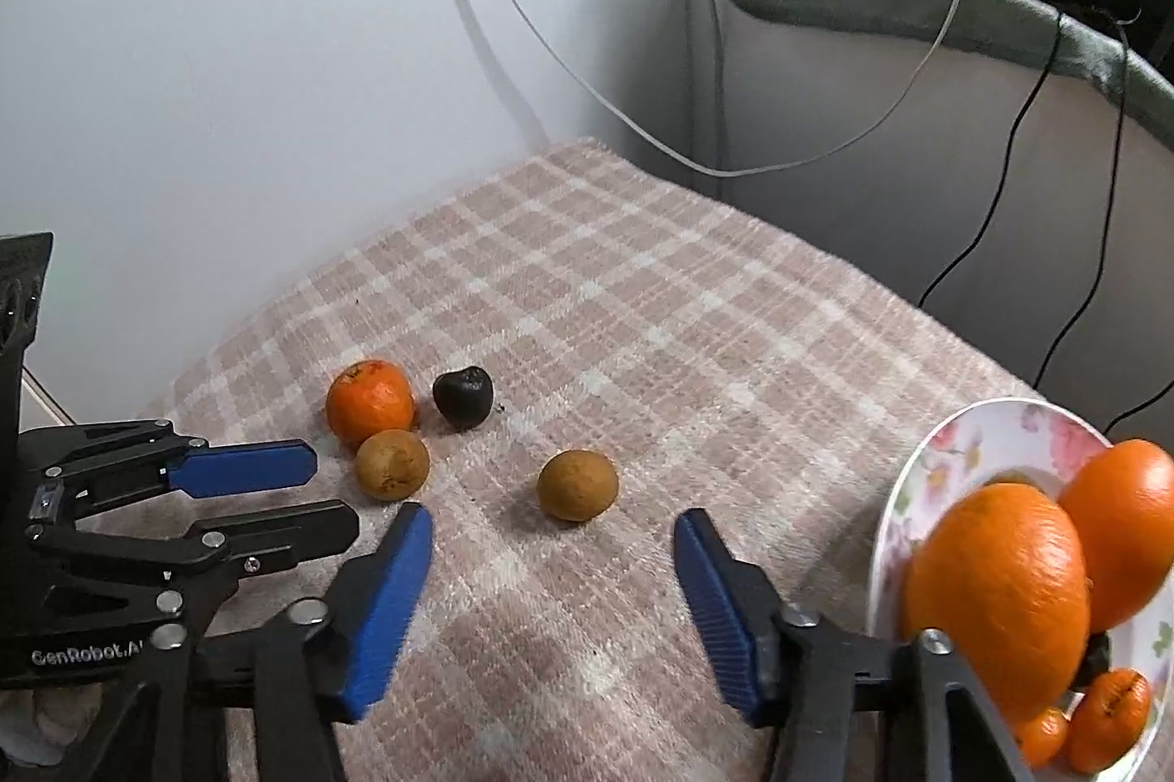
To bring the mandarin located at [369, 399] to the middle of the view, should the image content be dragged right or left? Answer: right
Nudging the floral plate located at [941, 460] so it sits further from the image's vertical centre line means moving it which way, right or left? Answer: right
